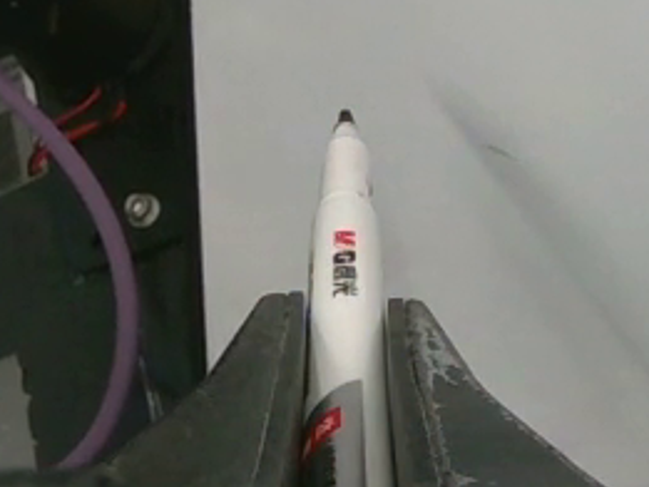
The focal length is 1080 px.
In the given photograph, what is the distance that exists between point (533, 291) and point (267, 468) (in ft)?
0.573

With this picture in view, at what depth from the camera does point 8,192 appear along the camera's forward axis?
1.471ft

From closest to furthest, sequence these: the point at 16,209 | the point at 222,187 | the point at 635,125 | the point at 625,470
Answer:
the point at 635,125, the point at 625,470, the point at 222,187, the point at 16,209

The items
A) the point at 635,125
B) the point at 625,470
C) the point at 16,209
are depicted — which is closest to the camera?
the point at 635,125

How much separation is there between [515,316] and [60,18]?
0.648 ft

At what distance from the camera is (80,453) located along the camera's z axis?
1.311 feet

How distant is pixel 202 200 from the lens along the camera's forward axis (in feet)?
0.963

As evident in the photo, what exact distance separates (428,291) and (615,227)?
55 millimetres

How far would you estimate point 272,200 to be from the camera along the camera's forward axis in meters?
0.282

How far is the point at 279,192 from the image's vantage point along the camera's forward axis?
280 mm

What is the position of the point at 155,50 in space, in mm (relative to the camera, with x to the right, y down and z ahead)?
(-65, -75, 414)

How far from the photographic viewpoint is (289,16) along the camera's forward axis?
0.251 metres

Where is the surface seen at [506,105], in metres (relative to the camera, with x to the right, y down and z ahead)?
(0.040, -0.030, 0.233)

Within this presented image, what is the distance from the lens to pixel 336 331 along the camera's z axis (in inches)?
4.83

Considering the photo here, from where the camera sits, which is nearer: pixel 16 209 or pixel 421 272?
pixel 421 272

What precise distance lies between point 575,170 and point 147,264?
214 mm

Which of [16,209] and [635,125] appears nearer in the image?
[635,125]

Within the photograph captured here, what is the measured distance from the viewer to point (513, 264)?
252 millimetres

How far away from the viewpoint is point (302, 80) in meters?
0.258

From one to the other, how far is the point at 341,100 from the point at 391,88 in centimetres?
1.4

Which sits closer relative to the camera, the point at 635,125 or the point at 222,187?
the point at 635,125

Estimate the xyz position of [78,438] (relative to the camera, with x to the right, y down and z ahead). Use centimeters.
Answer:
(-9.0, 7.1, 40.7)

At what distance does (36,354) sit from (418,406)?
34.5cm
